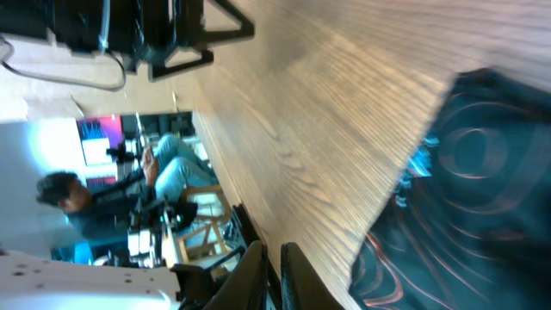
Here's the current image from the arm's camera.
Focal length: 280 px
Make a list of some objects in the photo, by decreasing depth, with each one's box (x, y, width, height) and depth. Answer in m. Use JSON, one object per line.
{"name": "computer monitor", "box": [77, 115, 47, 51], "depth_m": 2.804}
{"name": "dark blue cloth", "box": [350, 69, 201, 240], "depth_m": 0.158}

